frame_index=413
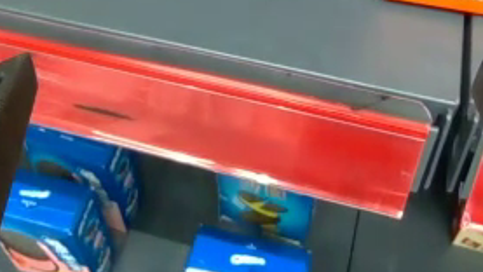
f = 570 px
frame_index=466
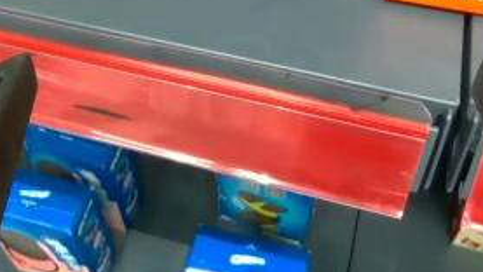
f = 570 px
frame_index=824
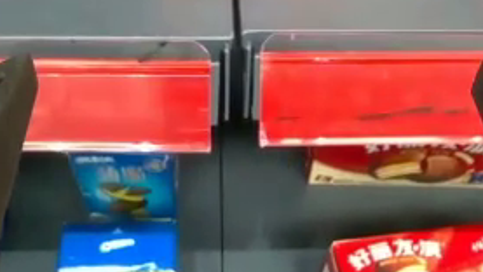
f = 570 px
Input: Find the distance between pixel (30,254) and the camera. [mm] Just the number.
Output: 610
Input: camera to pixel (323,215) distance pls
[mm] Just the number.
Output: 657
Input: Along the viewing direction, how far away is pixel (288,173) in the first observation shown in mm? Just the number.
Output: 231
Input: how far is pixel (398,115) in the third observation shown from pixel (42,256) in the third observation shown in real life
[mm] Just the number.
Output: 482
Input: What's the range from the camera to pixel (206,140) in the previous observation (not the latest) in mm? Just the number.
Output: 234
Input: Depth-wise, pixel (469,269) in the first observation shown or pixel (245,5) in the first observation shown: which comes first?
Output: pixel (245,5) in the first observation shown
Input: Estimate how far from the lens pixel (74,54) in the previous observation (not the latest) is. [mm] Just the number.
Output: 230
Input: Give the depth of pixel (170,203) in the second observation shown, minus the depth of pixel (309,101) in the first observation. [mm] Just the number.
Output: 441
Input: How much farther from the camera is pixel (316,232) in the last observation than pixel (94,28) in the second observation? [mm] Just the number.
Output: 413
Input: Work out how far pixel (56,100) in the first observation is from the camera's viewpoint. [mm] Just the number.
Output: 245
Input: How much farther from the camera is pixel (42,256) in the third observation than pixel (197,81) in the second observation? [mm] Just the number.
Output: 388
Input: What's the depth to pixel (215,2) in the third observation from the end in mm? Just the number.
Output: 240
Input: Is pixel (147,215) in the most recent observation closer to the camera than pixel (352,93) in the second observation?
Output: no
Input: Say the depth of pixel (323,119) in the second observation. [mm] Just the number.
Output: 212
